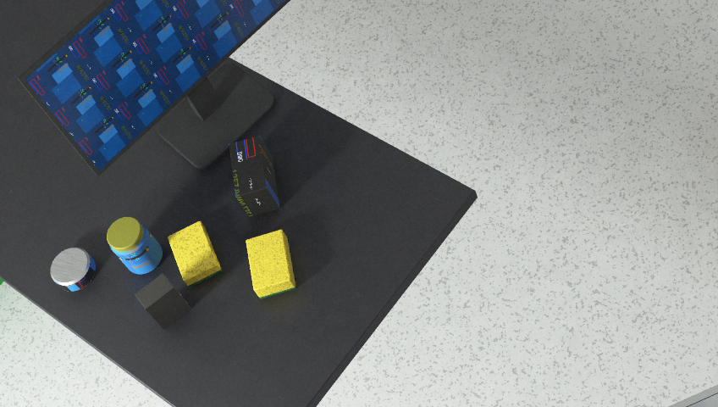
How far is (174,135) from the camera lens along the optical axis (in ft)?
9.009

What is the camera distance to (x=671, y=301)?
3257 millimetres

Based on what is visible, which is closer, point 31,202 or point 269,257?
point 269,257

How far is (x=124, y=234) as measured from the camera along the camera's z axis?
2.531m

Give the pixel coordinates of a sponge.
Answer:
(271, 264)

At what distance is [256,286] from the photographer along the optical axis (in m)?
2.478

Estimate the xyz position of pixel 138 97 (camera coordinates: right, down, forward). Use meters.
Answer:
(-0.425, -0.205, 2.556)

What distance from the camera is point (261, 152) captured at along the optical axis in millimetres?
2577

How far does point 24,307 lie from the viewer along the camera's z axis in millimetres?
3745

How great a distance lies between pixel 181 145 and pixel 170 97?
0.142 meters

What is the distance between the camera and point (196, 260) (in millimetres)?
2553

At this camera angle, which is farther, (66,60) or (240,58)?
(240,58)

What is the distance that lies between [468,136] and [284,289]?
1.284 metres

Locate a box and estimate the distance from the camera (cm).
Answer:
(254, 176), 255.2 cm

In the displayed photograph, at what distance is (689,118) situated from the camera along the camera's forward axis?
3.499 m

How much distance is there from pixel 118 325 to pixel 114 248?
0.155 metres

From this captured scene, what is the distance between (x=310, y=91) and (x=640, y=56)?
0.945 m

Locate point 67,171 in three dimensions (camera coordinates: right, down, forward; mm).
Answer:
(-612, -67, 2784)
